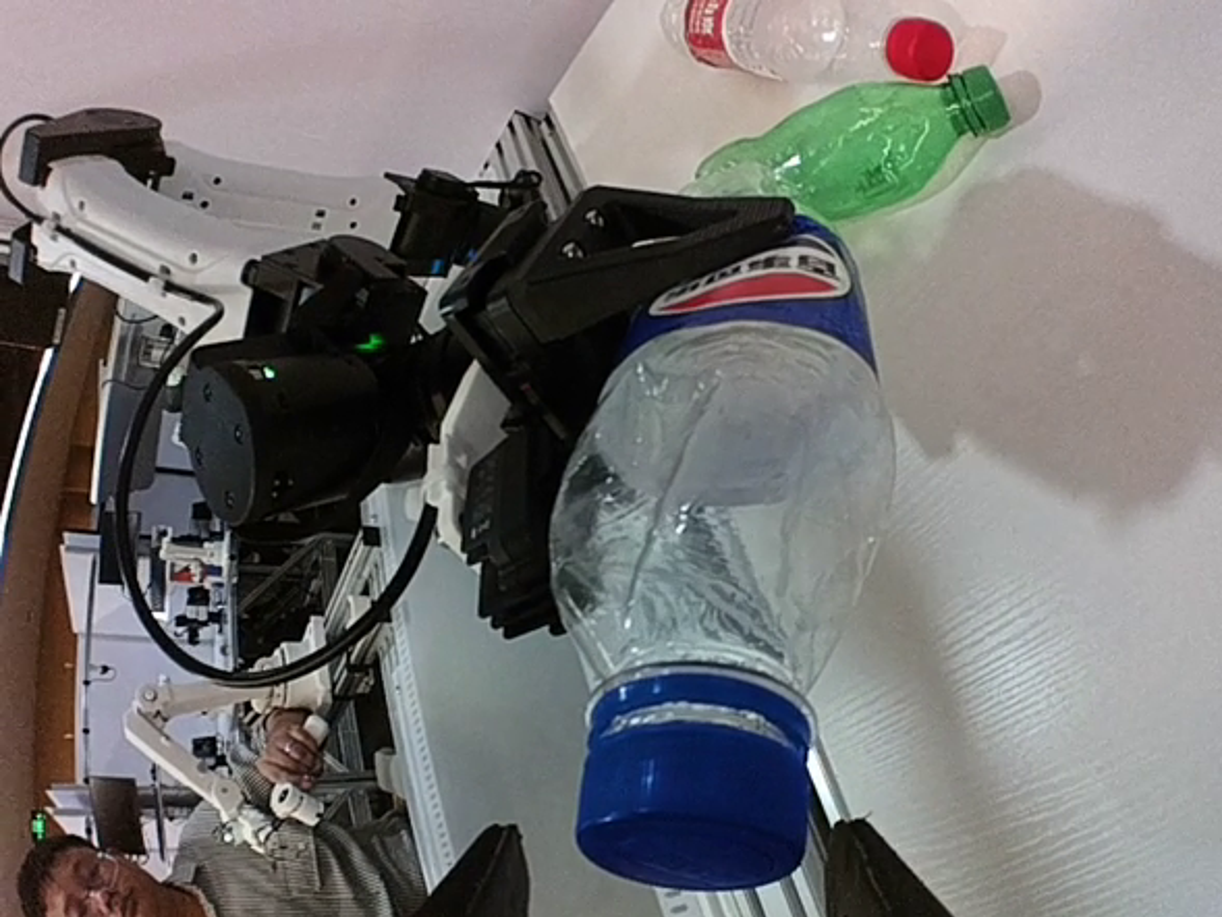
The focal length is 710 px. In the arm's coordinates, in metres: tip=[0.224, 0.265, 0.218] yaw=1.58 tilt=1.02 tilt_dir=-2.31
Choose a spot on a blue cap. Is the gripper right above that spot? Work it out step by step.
Blue cap: pixel (693, 803)
Spot straight below the gripper: (676, 860)
Gap right in the picture ≈ 0.012 m
Gap up in the picture ≈ 0.012 m
Picture right, in the arm's axes = (cos(yaw), sin(yaw)) = (cos(1.58), sin(1.58)) = (-0.009, 1.000)
Picture up, in the arm's axes = (-sin(yaw), cos(yaw)) = (-1.000, -0.009)
Move = gap right × picture right + gap up × picture up = 0.012 × (-0.009, 1.000) + 0.012 × (-1.000, -0.009) = (-0.012, 0.012) m
Target = tip + move = (0.224, 0.265) + (-0.012, 0.012) = (0.212, 0.277) m
Distance to move = √((-0.012)² + 0.012²) = 0.017 m
Lined up (within 0.02 m)? 0.017 < 0.02, so yes
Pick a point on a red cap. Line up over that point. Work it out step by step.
Red cap: pixel (920, 46)
Spot straight below the gripper: (676, 860)
Gap right in the picture ≈ -0.017 m, ignoring height (the point only appears right of the landing spot because of the viewpoint)
Gap up in the picture ≈ 0.281 m
Picture right, in the arm's axes = (cos(yaw), sin(yaw)) = (cos(1.58), sin(1.58)) = (-0.009, 1.000)
Picture up, in the arm's axes = (-sin(yaw), cos(yaw)) = (-1.000, -0.009)
Move = gap right × picture right + gap up × picture up = -0.017 × (-0.009, 1.000) + 0.281 × (-1.000, -0.009) = (-0.281, -0.020) m
Target = tip + move = (0.224, 0.265) + (-0.281, -0.020) = (-0.057, 0.245) m
Distance to move = √((-0.281)² + (-0.020)²) = 0.282 m
Lined up before the move (within 0.02 m)? 0.282 ≥ 0.02, so no
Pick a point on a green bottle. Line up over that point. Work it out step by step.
Green bottle: pixel (864, 150)
Spot straight below the gripper: (676, 860)
Gap right in the picture ≈ -0.061 m, ignoring height (the point only appears right of the landing spot because of the viewpoint)
Gap up in the picture ≈ 0.242 m
Picture right, in the arm's axes = (cos(yaw), sin(yaw)) = (cos(1.58), sin(1.58)) = (-0.009, 1.000)
Picture up, in the arm's axes = (-sin(yaw), cos(yaw)) = (-1.000, -0.009)
Move = gap right × picture right + gap up × picture up = -0.061 × (-0.009, 1.000) + 0.242 × (-1.000, -0.009) = (-0.241, -0.063) m
Target = tip + move = (0.224, 0.265) + (-0.241, -0.063) = (-0.017, 0.202) m
Distance to move = √((-0.241)² + (-0.063)²) = 0.249 m
Lined up before the move (within 0.02 m)? 0.249 ≥ 0.02, so no
